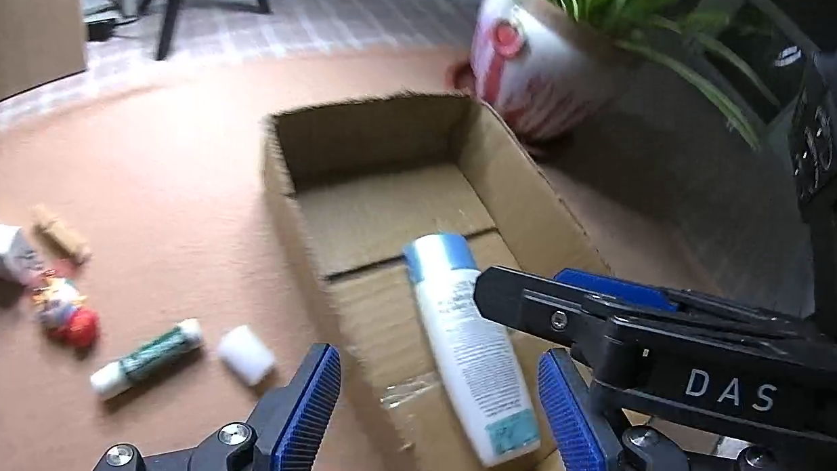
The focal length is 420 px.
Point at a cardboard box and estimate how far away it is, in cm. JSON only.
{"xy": [360, 179], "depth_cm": 29.8}
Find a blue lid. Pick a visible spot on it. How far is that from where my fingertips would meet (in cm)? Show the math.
Where the fingertips would meet: pixel (438, 350), depth ≈ 13.1 cm
Blue lid: pixel (431, 255), depth ≈ 25.6 cm
Forward = object depth - fingertip depth = 25.6 - 13.1 = 12.5 cm
Right of the fingertips ≈ -0.4 cm
Down from the fingertips ≈ -2.6 cm
Straight-line distance = √(forward² + right² + down²) = √(12.5² + (-0.4)² + (-2.6)²) = 12.8 cm
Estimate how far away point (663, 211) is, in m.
0.458
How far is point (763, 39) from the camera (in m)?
1.044
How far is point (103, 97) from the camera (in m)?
0.253
